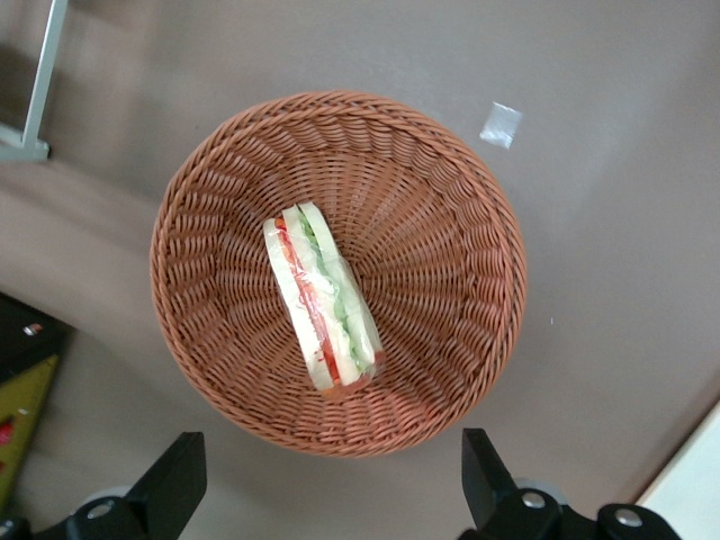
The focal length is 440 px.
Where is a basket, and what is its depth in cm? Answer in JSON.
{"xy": [423, 224], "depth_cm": 36.4}
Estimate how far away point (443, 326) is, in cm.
38.5
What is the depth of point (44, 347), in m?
0.388
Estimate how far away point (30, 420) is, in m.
0.425
